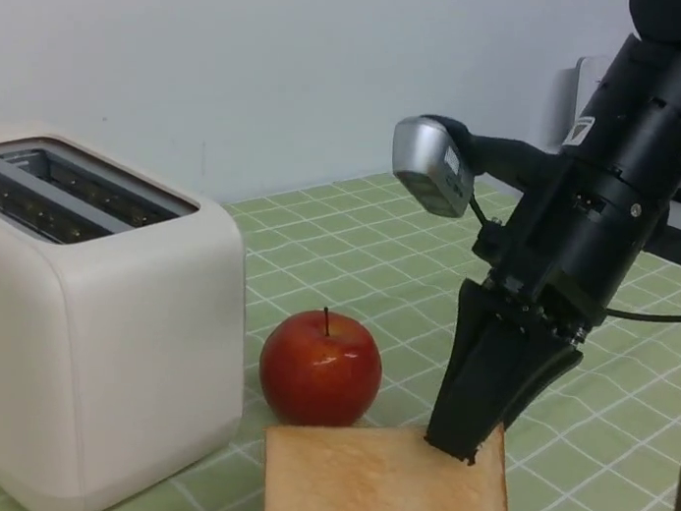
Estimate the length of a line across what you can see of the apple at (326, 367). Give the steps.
True size ≈ 8.0 cm
Edges: (258, 367), (381, 367)
Size in the image = 381 - 258 = 123 px
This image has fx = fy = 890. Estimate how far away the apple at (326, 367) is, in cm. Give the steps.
Depth = focal length · true size / size in the image = 890 · 8.0 / 123 = 57.9 cm
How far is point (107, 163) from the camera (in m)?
0.528
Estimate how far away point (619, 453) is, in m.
0.633
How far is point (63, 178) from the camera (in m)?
0.544
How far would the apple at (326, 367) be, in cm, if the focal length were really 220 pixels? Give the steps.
Depth = focal length · true size / size in the image = 220 · 8.0 / 123 = 14.3 cm
